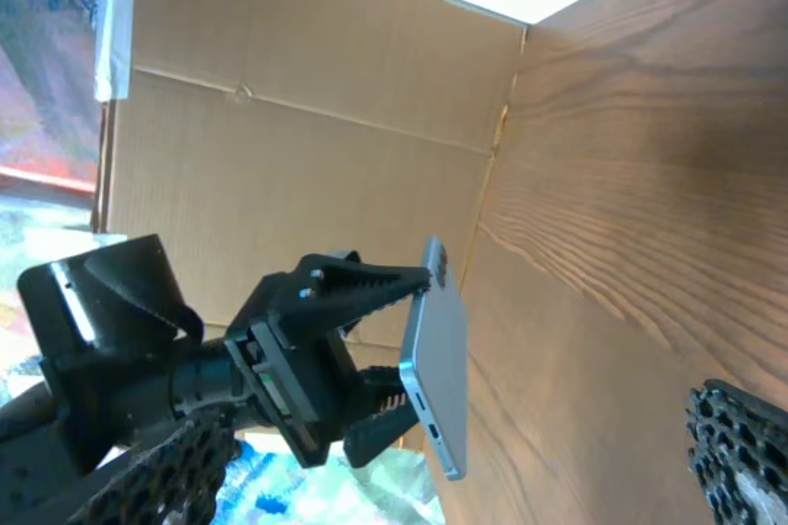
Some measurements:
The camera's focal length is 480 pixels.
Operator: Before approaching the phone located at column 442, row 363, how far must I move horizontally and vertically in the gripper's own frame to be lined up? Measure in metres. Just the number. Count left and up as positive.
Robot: [-0.001, -0.074]
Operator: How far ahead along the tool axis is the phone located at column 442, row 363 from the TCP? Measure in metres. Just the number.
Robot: 0.122
